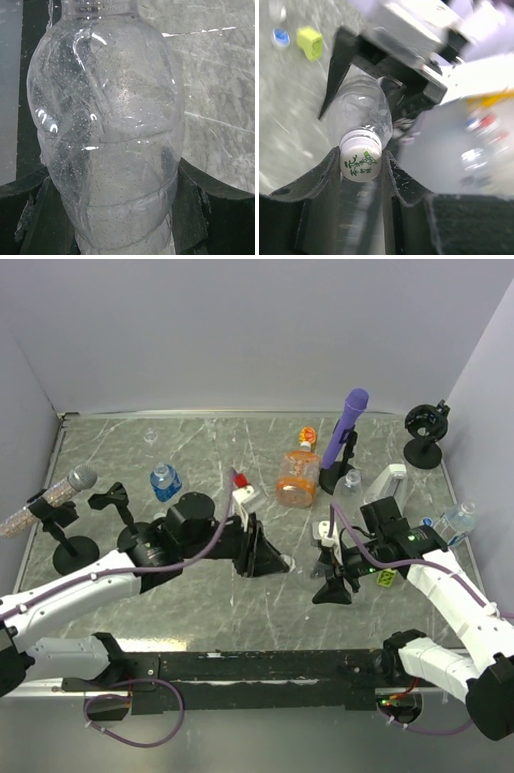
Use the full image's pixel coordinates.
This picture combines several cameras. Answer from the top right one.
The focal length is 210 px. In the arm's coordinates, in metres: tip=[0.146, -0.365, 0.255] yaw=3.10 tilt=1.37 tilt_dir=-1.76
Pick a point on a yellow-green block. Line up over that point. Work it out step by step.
Yellow-green block: pixel (310, 42)
Going straight down, the gripper lands at: (277, 190)
Offset right in the picture ≈ -0.006 m (measured in the arm's xy plane; from this camera angle, the point appears right of the landing spot)
Offset up in the picture ≈ 0.267 m
Picture right, in the arm's axes = (cos(yaw), sin(yaw)) = (cos(3.10), sin(3.10)) = (-0.999, 0.042)
Picture up, in the arm's axes = (-sin(yaw), cos(yaw)) = (-0.042, -0.999)
Move = offset right × picture right + offset up × picture up = -0.006 × (-0.999, 0.042) + 0.267 × (-0.042, -0.999) = (-0.005, -0.267) m
Goal = tip + move = (0.146, -0.365) + (-0.005, -0.267) = (0.141, -0.632) m
Distance to move = √((-0.005)² + (-0.267)²) = 0.267 m
Lined up to begin with (within 0.02 m)? 0.267 ≥ 0.02, so no
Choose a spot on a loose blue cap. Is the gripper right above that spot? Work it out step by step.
Loose blue cap: pixel (280, 37)
Going straight down, the gripper lands at: (277, 190)
Offset right in the picture ≈ -0.056 m
Offset up in the picture ≈ 0.270 m
Picture right, in the arm's axes = (cos(yaw), sin(yaw)) = (cos(3.10), sin(3.10)) = (-0.999, 0.042)
Picture up, in the arm's axes = (-sin(yaw), cos(yaw)) = (-0.042, -0.999)
Move = offset right × picture right + offset up × picture up = -0.056 × (-0.999, 0.042) + 0.270 × (-0.042, -0.999) = (0.045, -0.272) m
Goal = tip + move = (0.146, -0.365) + (0.045, -0.272) = (0.191, -0.637) m
Distance to move = √(0.045² + (-0.272)²) = 0.276 m
Lined up (within 0.02 m)? 0.276 ≥ 0.02, so no
